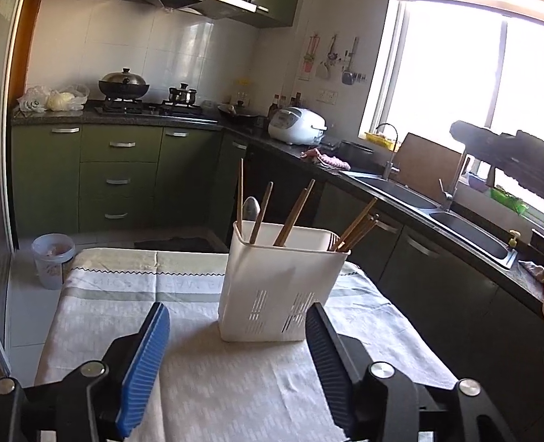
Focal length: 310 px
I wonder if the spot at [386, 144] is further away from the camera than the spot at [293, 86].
No
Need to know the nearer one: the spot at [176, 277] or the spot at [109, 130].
The spot at [176, 277]
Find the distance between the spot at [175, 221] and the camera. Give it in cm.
198 cm
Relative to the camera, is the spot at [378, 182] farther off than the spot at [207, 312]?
Yes
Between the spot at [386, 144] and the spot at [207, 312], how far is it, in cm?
151 cm
